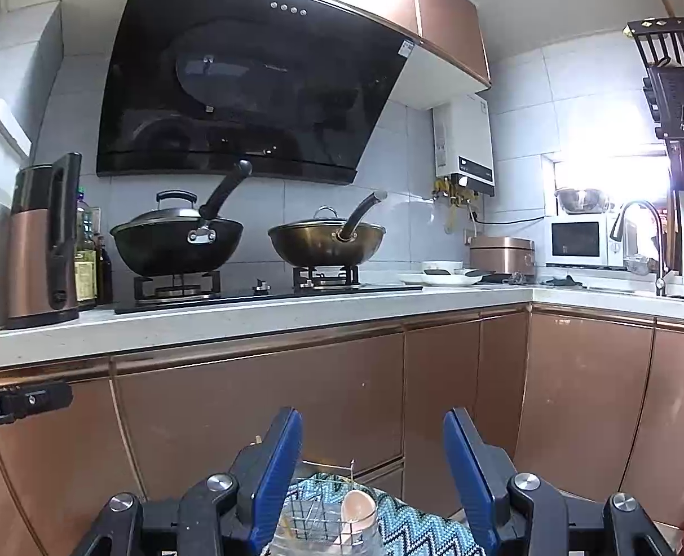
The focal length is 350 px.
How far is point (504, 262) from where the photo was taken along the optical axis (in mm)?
1424

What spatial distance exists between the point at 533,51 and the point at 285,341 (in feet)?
6.60

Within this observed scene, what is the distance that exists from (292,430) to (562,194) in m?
1.72

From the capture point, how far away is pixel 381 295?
68.0 centimetres

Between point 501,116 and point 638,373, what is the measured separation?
1.51 meters

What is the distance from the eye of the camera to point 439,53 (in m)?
1.03

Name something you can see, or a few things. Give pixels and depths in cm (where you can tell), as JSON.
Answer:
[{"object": "pinkish spoon", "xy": [357, 505], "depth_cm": 33.5}, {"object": "white counter", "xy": [208, 323], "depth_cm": 49.3}, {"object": "kettle", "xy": [40, 250]}]

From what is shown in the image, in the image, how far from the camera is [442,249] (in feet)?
5.32

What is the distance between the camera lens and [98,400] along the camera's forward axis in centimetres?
39.6

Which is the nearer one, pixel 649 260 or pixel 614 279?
pixel 649 260

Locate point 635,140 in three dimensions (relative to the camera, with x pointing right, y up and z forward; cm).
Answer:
(128.8, 70.0, 106.2)

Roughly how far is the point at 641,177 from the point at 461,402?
4.275ft

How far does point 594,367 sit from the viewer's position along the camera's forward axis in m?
0.84

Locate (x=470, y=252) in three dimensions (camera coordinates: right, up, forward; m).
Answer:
(0.624, 0.134, 1.620)

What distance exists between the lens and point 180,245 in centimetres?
64.6

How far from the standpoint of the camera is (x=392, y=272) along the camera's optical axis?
144.6cm

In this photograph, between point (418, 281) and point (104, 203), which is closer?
point (104, 203)

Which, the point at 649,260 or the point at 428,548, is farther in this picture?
the point at 649,260
